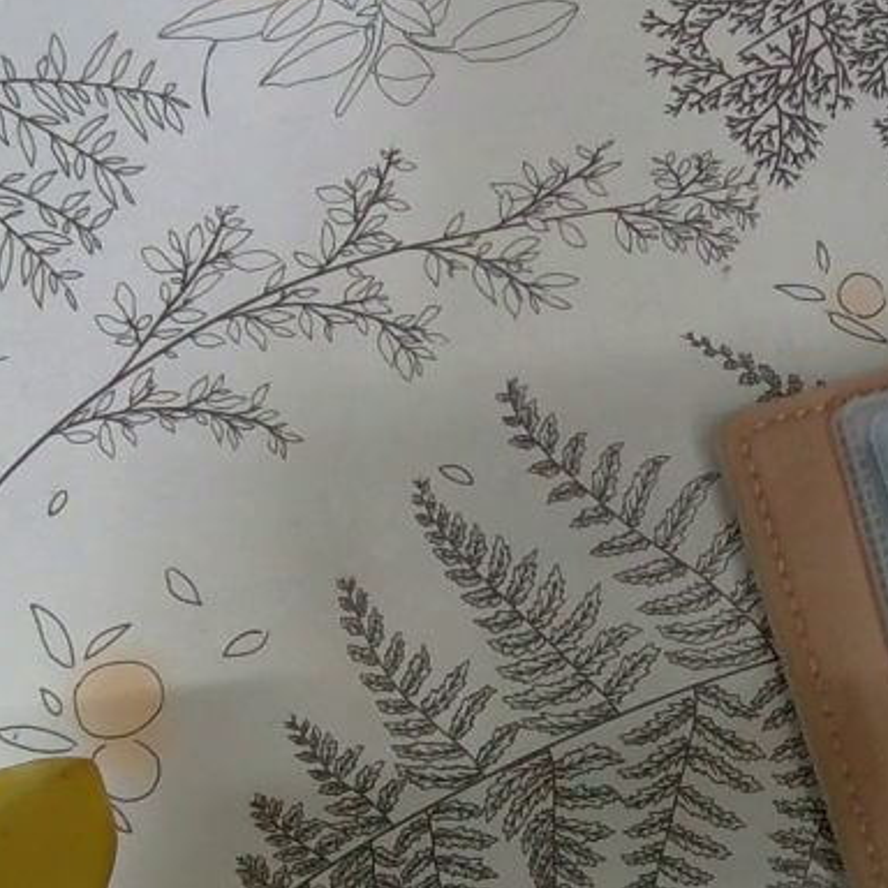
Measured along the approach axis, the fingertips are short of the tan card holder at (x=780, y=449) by 2 inches.
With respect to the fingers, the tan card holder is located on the right.
